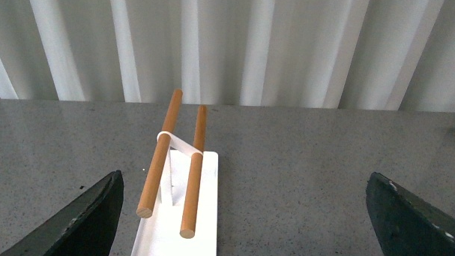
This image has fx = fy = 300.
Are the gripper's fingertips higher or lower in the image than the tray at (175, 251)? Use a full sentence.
In the image, the gripper's fingertips appear higher than the tray at (175, 251).
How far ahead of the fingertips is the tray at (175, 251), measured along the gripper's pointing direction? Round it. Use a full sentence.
The along-axis distance from the fingertips to the tray at (175, 251) works out to 17 centimeters.
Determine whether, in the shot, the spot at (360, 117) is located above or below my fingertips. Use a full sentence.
In the shot, the spot at (360, 117) is above the fingertips.
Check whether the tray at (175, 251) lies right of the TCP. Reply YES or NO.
NO
